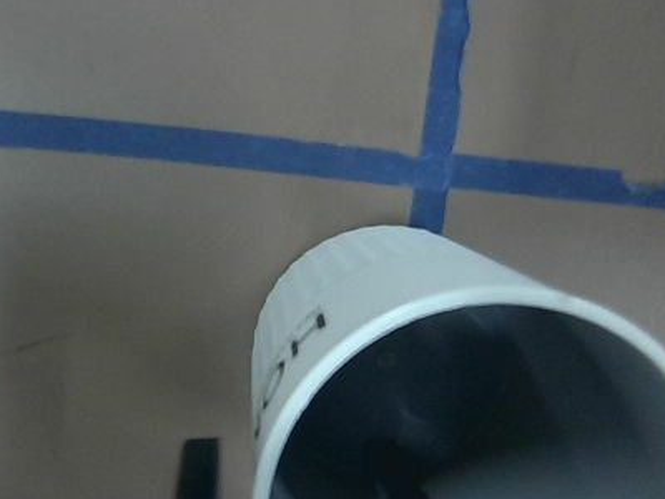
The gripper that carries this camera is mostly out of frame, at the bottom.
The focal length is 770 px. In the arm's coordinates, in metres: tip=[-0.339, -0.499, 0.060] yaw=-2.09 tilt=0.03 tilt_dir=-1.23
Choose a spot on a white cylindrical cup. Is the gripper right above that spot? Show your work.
White cylindrical cup: at (561, 441)
Where the gripper would land: (290, 489)
Error right in the picture ≈ 0.064 m
Error up in the picture ≈ 0.002 m
Picture right, in the arm's axes = (cos(yaw), sin(yaw)) = (cos(-2.09), sin(-2.09)) = (-0.496, -0.868)
Picture up, in the arm's axes = (-sin(yaw), cos(yaw)) = (0.868, -0.496)
Move = error right × picture right + error up × picture up = 0.064 × (-0.496, -0.868) + 0.002 × (0.868, -0.496) = (-0.030, -0.057) m
Target = tip + move = (-0.339, -0.499) + (-0.030, -0.057) = (-0.369, -0.556) m
Distance to move = √((-0.030)² + (-0.057)²) = 0.064 m
Lined up (within 0.02 m)? 0.064 ≥ 0.02, so no
